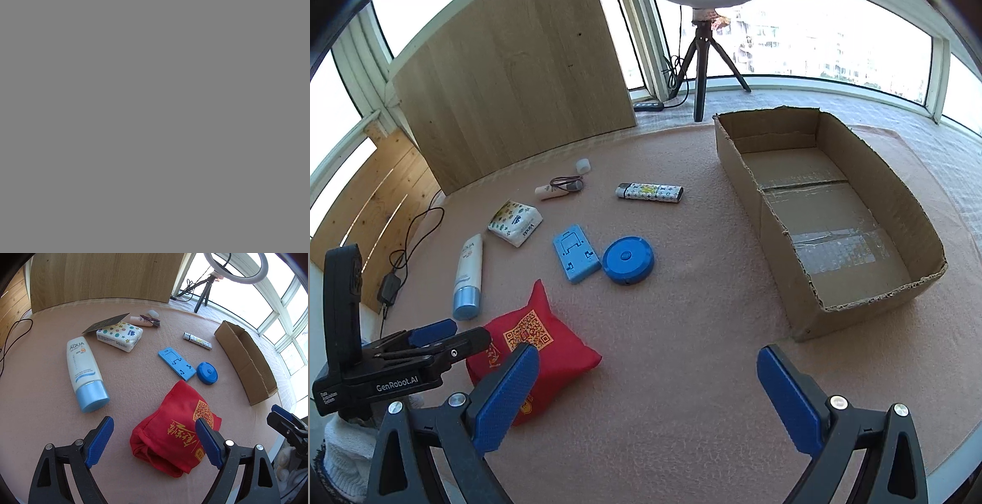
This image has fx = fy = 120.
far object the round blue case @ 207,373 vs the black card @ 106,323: The round blue case.
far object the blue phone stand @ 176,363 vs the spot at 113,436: The blue phone stand @ 176,363.
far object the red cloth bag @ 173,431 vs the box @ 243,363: The box.
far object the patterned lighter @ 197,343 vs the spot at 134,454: The patterned lighter @ 197,343.
